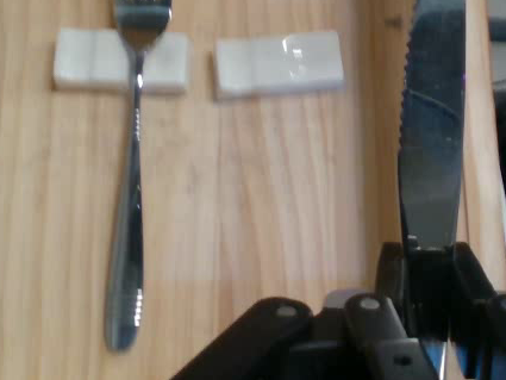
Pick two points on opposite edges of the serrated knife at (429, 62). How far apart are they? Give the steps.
Real size ~ 1.4 cm
Opposite edges: (407, 62), (464, 64)
Size in the image = sqrt((464 - 407)**2 + (64 - 62)**2) = 57 px
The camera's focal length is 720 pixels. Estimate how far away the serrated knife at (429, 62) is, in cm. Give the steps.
Depth = focal length * real size / size in the image = 720 * 1.4 / 57 = 17.7 cm
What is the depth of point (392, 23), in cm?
41.3
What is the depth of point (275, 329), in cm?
13.2
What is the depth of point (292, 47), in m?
0.422
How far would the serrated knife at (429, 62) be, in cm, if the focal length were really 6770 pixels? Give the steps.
Depth = focal length * real size / size in the image = 6770 * 1.4 / 57 = 166.3 cm
